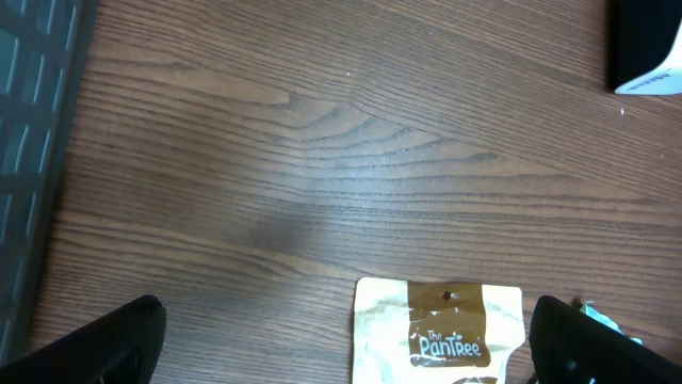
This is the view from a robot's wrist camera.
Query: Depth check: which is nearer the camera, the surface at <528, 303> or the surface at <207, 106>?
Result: surface at <207, 106>
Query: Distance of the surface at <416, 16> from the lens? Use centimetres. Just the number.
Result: 28.9
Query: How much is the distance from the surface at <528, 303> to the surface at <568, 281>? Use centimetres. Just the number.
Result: 4.8
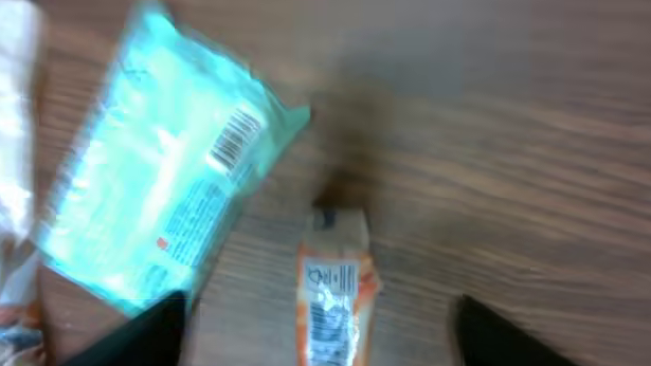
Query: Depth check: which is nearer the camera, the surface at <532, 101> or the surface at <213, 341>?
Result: surface at <532, 101>
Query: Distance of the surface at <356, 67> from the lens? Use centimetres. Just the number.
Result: 15.1
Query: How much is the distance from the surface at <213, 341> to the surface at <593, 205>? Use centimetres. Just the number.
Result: 20.0
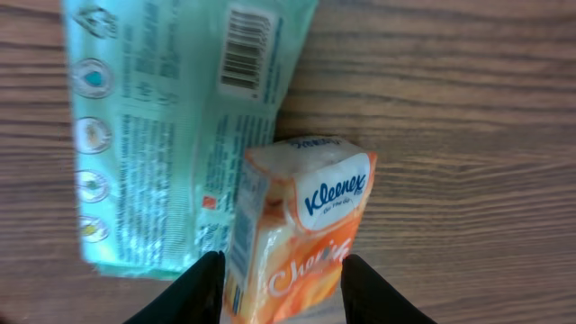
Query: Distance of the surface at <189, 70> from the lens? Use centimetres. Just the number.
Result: 9.8
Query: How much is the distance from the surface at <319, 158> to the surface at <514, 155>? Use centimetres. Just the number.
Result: 11.0
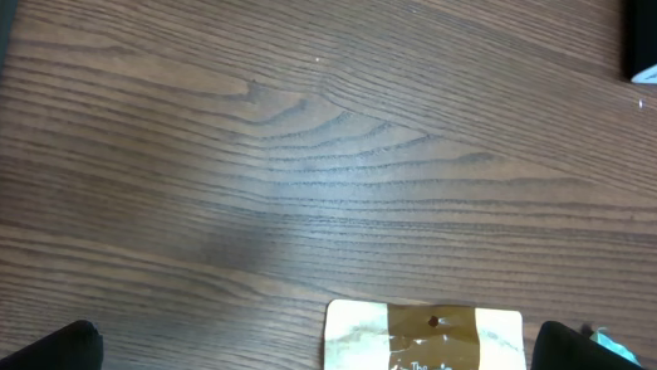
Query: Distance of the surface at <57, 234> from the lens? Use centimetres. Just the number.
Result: 23.8
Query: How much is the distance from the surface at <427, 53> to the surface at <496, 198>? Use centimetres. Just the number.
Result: 11.9
